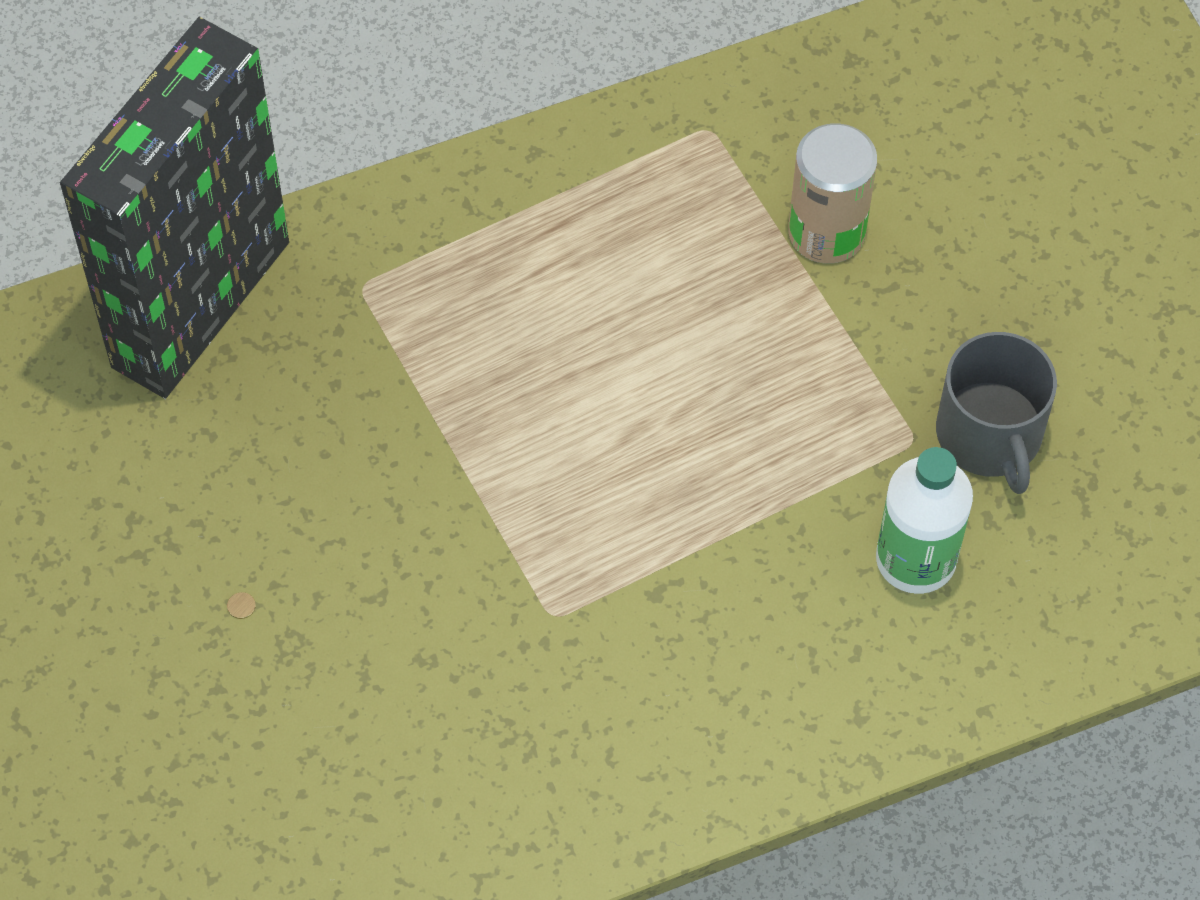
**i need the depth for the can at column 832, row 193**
About 2.53 metres.

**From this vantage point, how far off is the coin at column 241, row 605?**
About 2.48 metres.

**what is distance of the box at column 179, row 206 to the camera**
About 2.40 metres.

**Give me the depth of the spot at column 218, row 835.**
About 2.39 metres.

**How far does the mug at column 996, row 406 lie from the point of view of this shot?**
About 2.56 metres.

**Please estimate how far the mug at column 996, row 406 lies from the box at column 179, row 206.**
About 0.69 metres.

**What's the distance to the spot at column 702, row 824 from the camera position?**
About 2.40 metres.

